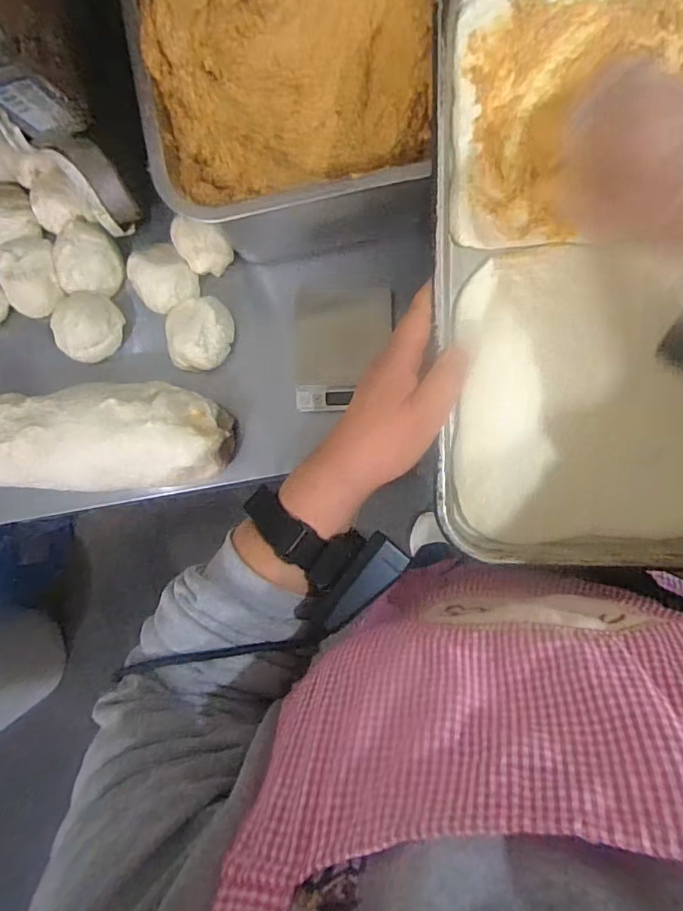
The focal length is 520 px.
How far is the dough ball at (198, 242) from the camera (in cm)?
52.8
